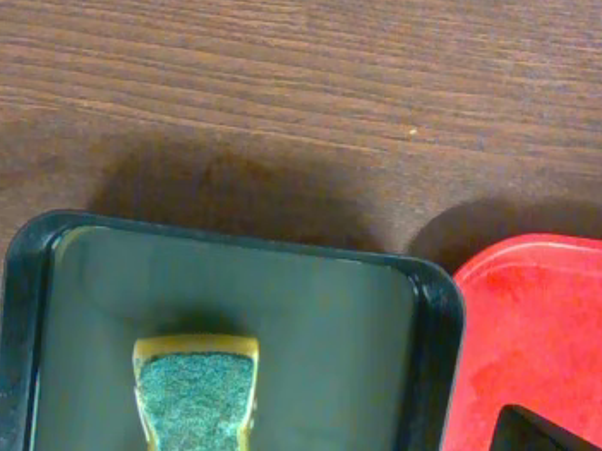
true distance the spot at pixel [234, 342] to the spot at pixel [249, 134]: 0.097 m.
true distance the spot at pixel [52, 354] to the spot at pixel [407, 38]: 0.224 m.
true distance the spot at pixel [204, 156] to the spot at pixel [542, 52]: 0.165 m.
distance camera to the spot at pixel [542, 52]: 0.278 m.
